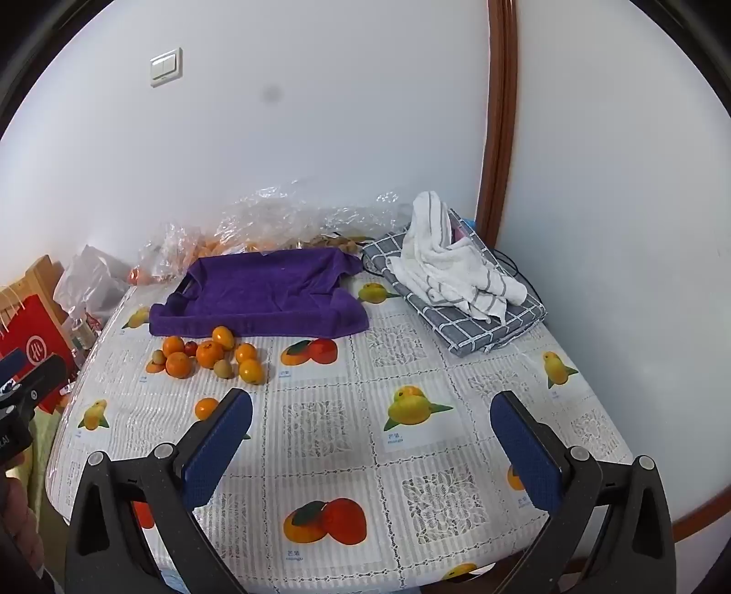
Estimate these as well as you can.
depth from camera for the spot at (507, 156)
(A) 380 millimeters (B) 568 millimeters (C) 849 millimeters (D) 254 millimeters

(B)

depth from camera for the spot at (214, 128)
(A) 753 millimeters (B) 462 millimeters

(B)

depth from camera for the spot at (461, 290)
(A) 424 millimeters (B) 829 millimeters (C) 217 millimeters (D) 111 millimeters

(A)

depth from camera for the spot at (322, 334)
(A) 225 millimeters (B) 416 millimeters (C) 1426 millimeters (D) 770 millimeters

(B)

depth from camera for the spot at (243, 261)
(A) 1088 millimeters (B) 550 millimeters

(B)

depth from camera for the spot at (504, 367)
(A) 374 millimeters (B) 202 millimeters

(A)

